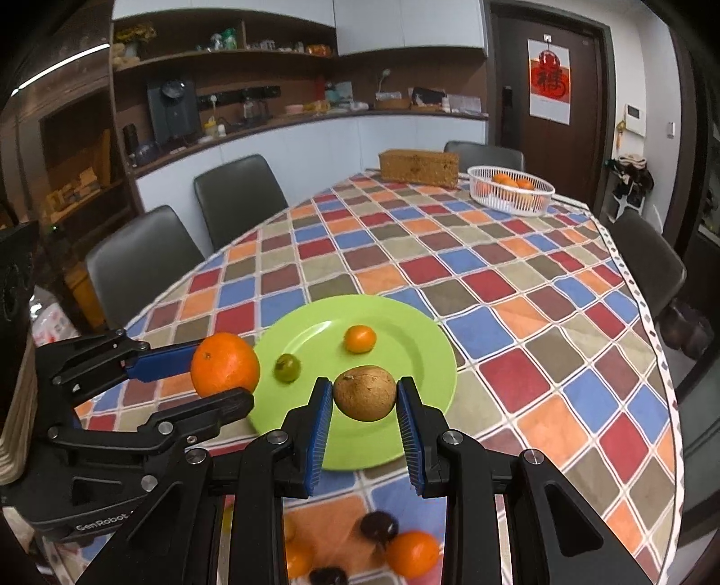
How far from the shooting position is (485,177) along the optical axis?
2.443ft

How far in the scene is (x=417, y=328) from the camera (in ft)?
1.026

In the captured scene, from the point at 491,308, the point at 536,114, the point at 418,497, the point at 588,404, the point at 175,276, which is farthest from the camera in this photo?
the point at 536,114

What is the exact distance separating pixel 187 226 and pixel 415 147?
1509 millimetres

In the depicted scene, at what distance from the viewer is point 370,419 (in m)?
0.115

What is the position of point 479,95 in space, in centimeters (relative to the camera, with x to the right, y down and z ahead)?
(81.0, -150.8, 138.5)

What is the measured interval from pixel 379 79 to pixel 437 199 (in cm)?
173.5

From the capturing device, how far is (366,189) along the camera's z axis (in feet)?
2.598

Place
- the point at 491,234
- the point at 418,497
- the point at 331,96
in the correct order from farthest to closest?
1. the point at 331,96
2. the point at 491,234
3. the point at 418,497

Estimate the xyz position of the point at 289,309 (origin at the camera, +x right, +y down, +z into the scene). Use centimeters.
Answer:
(-10.6, -0.1, 38.2)

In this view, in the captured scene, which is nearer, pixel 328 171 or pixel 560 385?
pixel 560 385

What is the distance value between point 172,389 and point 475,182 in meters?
0.817

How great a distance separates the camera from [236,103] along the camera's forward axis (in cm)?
119.0

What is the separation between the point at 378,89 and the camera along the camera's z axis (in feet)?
5.431

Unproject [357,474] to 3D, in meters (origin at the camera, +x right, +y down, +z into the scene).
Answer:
(-0.005, 0.140, 0.208)

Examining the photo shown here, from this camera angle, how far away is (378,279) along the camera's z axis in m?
0.419

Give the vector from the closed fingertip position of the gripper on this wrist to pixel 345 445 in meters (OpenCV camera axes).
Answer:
(-0.017, 0.078, 0.086)

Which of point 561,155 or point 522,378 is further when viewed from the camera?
point 561,155

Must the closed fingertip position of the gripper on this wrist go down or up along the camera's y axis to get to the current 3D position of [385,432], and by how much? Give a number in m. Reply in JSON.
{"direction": "down", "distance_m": 0.069}

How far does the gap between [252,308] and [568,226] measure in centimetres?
75.9

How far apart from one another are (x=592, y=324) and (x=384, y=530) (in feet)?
1.258

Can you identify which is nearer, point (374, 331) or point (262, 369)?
point (262, 369)

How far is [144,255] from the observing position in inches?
25.70

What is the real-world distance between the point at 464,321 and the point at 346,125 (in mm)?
1760

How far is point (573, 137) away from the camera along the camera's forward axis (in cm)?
134.2

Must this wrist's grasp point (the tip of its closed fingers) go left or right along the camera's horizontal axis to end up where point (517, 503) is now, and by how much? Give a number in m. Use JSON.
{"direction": "right", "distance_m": 0.043}

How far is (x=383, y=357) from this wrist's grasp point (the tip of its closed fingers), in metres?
0.171
